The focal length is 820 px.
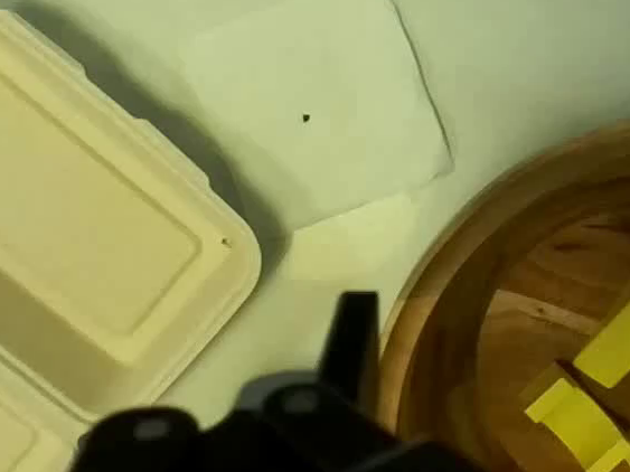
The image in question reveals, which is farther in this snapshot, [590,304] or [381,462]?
[590,304]

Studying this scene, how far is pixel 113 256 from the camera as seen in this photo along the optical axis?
1.686 feet

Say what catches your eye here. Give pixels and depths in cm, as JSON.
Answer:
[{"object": "napkin", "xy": [326, 95], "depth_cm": 47.4}, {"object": "curved notch", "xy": [579, 426], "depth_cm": 45.2}, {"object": "open takeout container", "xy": [47, 190], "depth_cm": 51.3}]

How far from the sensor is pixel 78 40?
0.495m

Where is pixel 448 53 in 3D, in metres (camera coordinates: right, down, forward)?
(0.075, -0.103, 0.457)

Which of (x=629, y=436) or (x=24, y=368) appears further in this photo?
(x=24, y=368)

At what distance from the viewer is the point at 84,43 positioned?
49.4 centimetres

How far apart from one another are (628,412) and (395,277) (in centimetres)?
15.8

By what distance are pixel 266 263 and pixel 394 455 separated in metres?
0.404

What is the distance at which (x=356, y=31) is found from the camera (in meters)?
0.464

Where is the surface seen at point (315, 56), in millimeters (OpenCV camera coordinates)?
(1, -102, 471)

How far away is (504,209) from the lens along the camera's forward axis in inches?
13.87

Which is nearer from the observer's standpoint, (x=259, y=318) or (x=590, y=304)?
(x=590, y=304)

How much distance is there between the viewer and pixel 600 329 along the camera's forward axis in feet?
1.475

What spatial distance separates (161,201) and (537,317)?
23.0cm

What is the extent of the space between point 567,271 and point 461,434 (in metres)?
0.112

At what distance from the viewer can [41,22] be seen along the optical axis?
0.497 meters

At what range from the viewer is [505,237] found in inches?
16.47
